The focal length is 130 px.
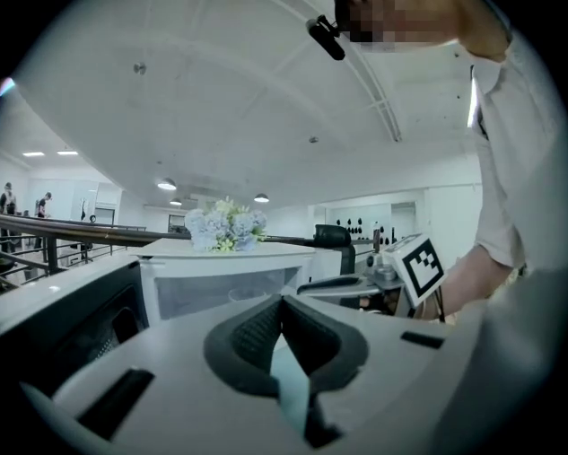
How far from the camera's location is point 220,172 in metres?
4.451

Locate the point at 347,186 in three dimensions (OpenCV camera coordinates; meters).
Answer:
(1.765, -1.147, 3.455)

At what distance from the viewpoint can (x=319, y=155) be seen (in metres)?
3.751

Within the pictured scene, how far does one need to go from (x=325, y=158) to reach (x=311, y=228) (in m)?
2.393

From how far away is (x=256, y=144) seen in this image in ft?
10.754

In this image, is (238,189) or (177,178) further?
(238,189)

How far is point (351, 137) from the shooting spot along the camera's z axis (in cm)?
284.8

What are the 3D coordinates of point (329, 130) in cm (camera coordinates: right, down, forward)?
(109.0, -231.3, 272.0)

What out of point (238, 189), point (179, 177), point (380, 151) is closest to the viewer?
point (380, 151)

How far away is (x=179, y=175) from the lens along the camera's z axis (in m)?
3.971

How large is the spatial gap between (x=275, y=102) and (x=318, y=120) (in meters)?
1.001

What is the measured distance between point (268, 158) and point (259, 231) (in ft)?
14.023

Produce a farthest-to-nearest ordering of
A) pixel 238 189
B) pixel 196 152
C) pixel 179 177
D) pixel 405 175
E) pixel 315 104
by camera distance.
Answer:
pixel 238 189
pixel 179 177
pixel 196 152
pixel 405 175
pixel 315 104

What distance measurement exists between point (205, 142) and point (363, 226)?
5.896 m

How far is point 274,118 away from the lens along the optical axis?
2.453 m

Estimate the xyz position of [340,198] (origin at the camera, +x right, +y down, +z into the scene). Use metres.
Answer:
(1.604, -0.817, 3.623)

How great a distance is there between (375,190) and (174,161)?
5.771 metres

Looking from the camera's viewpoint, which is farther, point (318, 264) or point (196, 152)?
point (196, 152)

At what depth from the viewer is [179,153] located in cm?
300.7

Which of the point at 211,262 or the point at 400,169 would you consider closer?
the point at 211,262

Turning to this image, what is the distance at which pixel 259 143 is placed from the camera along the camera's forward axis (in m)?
3.261

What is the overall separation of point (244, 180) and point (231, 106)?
309.5 cm

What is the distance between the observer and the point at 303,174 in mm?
4406
